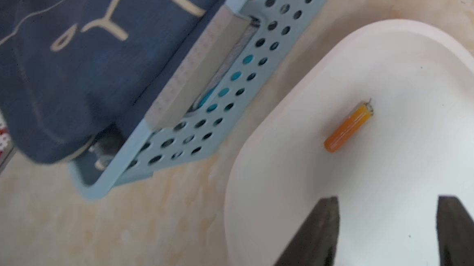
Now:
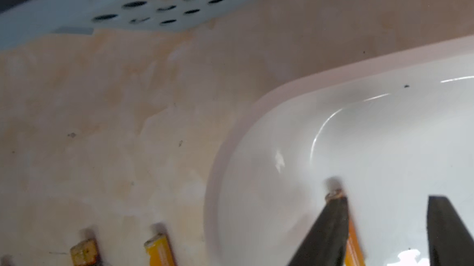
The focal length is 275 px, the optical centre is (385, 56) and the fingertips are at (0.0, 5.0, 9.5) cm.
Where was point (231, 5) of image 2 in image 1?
[230, 121]
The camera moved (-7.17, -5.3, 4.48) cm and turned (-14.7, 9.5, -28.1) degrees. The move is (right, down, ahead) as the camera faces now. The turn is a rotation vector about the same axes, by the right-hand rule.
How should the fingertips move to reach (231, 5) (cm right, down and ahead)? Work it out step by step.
In image 1: (230, 121)
Lens distortion: small
Corrected for the turn = (230, 121) rotated by (14.7, -9.5, 28.1) degrees = (166, -47)
Disparity in x = 166 − 231 = -65 px
Pixels from centre = 166 − 385 = -219 px
Depth = (focal length × move right − pixels from centre × move ahead) / disparity = (275 × (-7.17) − (-219) × 4.48) / (-65) = (-1971.75 − (-981.12)) / (-65) = -990.63 / (-65) = 15.2 cm
Right of the camera = (x − centre x) × depth / focal length = (231 − 385) × 15.2 / 275 = -8.5 cm
Down from the camera = (y − centre y) × depth / focal length = (5 − 56) × 15.2 / 275 = -2.8 cm
From the fingertips = (right, down, depth) − fingertips = (-8.5, -2.8, 15.2) − (0.0, 5.0, 9.5) = (-8.5, -7.8, 5.7) cm
Between the fingers? no
